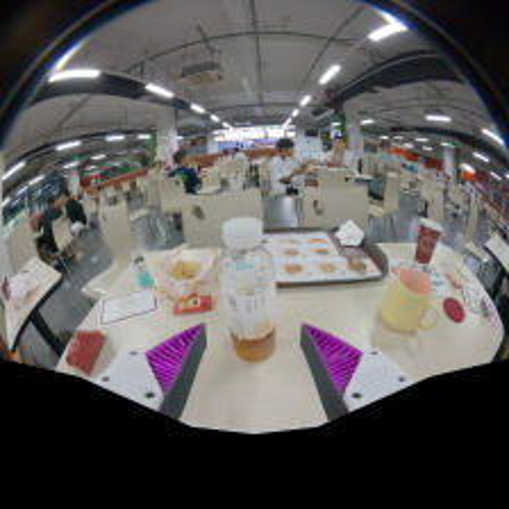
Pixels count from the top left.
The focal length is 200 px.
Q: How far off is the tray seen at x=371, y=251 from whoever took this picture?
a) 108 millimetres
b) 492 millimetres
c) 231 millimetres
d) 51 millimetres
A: b
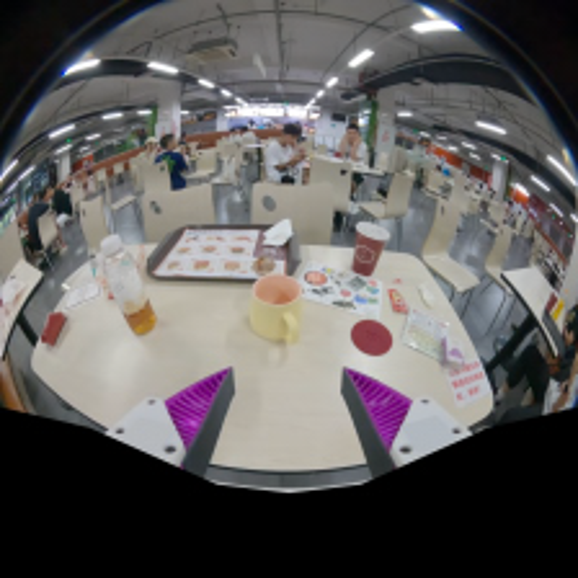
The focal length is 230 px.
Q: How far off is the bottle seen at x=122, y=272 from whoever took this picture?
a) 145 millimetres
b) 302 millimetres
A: b
